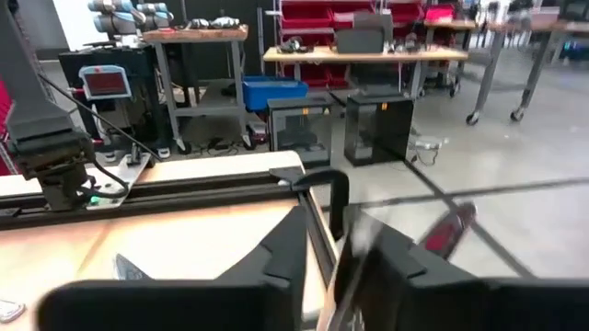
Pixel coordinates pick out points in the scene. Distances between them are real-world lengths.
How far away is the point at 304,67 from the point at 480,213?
234.6cm

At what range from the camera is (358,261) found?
0.08m

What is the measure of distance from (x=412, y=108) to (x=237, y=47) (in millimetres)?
1431

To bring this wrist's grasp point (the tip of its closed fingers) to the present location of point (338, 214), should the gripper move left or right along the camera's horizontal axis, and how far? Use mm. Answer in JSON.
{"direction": "right", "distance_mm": 62}

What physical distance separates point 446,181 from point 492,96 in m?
2.70

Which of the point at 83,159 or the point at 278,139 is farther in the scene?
the point at 278,139

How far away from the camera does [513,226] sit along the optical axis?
1685 mm

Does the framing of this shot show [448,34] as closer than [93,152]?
No

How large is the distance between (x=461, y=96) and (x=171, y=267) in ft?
15.20

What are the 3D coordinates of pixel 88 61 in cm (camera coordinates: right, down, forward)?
(-147.7, -75.1, 209.1)

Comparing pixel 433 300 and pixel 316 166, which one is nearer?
pixel 433 300

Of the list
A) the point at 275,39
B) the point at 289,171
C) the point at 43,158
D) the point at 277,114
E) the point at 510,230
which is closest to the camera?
the point at 43,158

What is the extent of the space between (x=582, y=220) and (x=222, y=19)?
9.229 feet

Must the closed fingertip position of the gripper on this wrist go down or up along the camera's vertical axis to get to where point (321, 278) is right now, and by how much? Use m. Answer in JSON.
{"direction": "down", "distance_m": 0.116}

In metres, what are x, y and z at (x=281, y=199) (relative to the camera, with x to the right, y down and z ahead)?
(-0.024, 0.057, 0.504)

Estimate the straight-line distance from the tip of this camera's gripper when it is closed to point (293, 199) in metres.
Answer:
0.40

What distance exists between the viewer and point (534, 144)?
2.65 metres

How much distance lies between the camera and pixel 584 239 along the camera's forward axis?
1.58 metres

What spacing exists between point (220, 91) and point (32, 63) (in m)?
2.60

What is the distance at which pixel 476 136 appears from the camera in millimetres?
2857

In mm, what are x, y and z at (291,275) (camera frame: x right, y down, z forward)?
(-1, 22, 61)

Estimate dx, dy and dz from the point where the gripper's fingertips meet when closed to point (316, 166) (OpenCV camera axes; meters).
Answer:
(0.152, -0.014, 2.235)

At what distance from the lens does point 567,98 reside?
12.693ft

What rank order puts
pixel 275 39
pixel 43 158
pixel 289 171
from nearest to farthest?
1. pixel 43 158
2. pixel 289 171
3. pixel 275 39

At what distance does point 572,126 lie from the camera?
302.5 centimetres

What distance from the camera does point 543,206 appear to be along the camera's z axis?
185.1 cm

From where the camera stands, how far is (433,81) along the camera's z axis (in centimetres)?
430.0
